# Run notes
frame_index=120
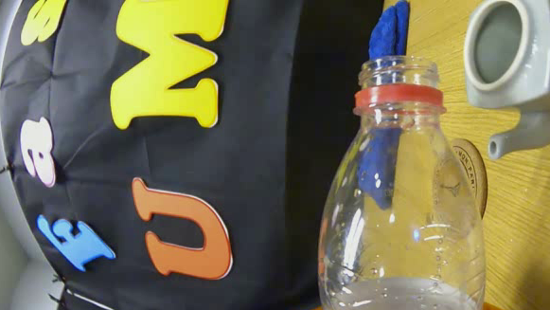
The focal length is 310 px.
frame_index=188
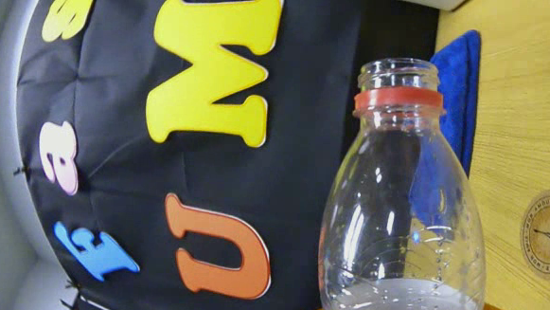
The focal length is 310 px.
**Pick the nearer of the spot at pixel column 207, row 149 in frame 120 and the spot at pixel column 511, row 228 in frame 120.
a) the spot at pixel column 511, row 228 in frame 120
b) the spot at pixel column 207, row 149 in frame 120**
a

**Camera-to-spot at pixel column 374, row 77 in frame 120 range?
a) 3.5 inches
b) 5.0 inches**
a

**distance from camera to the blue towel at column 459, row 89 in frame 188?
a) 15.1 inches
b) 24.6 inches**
a

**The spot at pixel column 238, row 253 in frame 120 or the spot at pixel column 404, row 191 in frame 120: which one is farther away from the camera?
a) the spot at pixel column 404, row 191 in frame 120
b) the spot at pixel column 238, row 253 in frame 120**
b

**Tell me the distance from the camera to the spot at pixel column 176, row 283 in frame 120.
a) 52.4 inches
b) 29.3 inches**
b

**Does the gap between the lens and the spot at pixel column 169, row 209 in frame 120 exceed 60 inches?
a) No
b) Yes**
a

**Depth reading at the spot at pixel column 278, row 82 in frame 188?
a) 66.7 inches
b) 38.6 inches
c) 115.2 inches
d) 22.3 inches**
d

